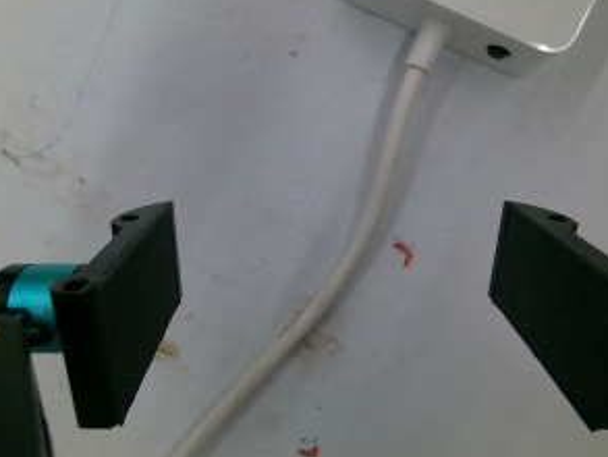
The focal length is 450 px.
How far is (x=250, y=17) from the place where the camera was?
0.181 meters

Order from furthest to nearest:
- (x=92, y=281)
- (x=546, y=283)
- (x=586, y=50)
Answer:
1. (x=586, y=50)
2. (x=546, y=283)
3. (x=92, y=281)

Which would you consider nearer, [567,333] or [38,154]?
[567,333]

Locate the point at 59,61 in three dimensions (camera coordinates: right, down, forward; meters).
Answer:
(-0.103, -0.071, 0.187)

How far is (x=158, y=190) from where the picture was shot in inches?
7.50

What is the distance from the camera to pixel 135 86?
18.6 centimetres

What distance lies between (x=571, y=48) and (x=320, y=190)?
0.372ft

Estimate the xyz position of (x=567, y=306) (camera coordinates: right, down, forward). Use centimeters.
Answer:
(4.8, 1.4, 8.3)

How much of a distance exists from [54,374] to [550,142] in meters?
0.235

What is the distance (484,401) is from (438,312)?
44 millimetres

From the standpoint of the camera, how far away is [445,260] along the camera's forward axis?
18.8 centimetres

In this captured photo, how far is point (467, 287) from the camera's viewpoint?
18.9 cm

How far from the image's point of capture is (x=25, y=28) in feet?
0.610

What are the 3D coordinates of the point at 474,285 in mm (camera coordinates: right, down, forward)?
(71, 24, 189)

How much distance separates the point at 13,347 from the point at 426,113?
0.163 meters

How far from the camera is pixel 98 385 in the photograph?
7.3 cm

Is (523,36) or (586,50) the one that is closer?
(523,36)

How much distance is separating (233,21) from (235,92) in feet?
0.093

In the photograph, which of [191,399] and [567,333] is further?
[191,399]

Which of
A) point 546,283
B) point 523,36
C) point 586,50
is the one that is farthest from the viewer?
point 586,50

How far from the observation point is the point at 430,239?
7.38 inches

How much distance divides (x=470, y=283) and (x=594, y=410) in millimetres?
115

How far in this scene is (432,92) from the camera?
0.181 metres
